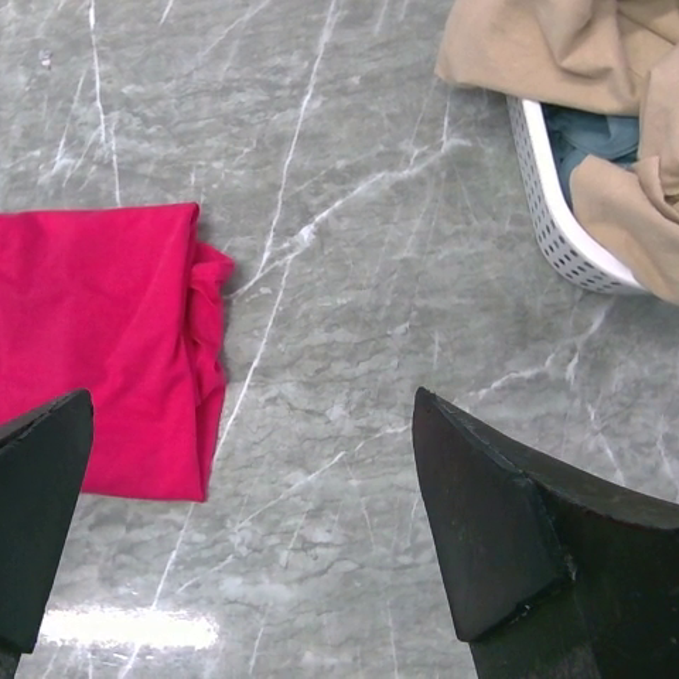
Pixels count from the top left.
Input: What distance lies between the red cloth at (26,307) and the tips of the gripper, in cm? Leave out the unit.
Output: 32.0
